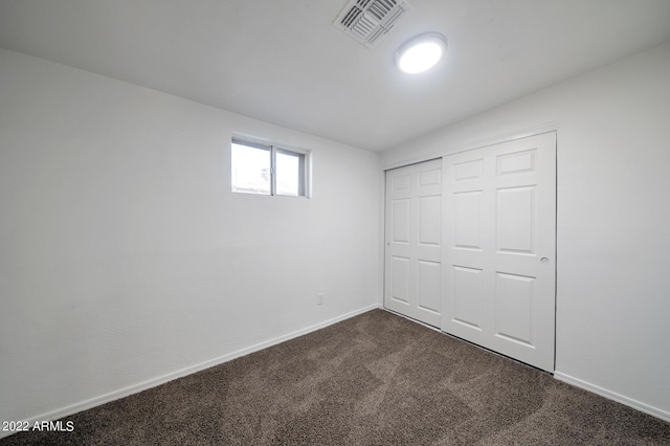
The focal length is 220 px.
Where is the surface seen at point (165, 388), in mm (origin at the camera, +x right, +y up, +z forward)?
(-1314, -1290, 1725)

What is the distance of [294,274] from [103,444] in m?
1.69

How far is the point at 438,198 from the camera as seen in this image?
268cm

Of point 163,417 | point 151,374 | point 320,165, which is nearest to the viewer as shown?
point 163,417

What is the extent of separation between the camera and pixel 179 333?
6.16ft

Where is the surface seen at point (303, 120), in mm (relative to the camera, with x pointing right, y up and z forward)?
(-336, 1075, 2338)

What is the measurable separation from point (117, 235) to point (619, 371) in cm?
374

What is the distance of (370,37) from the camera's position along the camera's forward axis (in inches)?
51.4

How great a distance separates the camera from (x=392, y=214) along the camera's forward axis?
3238mm

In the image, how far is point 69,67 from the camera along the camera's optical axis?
1524mm

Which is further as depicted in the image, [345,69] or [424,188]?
[424,188]

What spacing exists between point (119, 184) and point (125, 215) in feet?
0.75

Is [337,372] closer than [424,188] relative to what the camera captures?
Yes

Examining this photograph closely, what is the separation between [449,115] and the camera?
2.27m

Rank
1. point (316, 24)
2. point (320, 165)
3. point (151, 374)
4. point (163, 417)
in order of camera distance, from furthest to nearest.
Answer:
1. point (320, 165)
2. point (151, 374)
3. point (163, 417)
4. point (316, 24)

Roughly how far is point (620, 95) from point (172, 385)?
13.0 ft

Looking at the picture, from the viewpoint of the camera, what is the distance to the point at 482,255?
226 centimetres

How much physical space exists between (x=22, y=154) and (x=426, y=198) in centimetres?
343

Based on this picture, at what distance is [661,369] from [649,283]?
54 centimetres

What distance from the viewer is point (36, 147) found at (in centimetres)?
143

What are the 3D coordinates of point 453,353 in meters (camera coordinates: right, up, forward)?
(1.16, -1.27, 2.17)

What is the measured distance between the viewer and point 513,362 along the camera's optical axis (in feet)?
6.60

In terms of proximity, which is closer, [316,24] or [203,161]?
[316,24]
